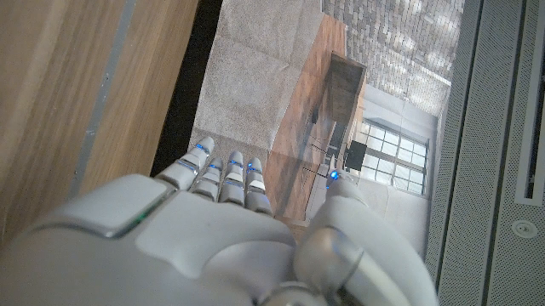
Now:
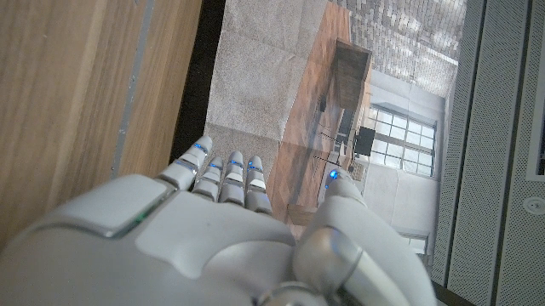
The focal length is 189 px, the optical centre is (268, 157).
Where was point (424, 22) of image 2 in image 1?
[419, 41]
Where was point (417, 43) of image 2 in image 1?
[411, 62]
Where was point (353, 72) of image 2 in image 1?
[347, 86]
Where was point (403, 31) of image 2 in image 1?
[398, 49]
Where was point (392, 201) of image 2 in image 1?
[383, 218]
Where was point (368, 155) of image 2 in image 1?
[358, 169]
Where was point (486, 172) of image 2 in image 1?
[476, 192]
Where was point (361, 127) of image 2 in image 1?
[353, 142]
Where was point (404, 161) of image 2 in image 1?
[395, 177]
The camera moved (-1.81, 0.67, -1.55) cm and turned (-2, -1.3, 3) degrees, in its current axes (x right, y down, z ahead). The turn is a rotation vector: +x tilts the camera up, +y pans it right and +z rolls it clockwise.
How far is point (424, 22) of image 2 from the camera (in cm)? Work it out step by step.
Match in image 1: (419, 41)
Lens distortion: small, but non-square pixels can throw off triangulation
Depth by eye ≈ 61.0 cm
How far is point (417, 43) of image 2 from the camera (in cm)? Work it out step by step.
Match in image 1: (411, 62)
Lens distortion: small, but non-square pixels can throw off triangulation
Depth by eye ≈ 60.5 cm
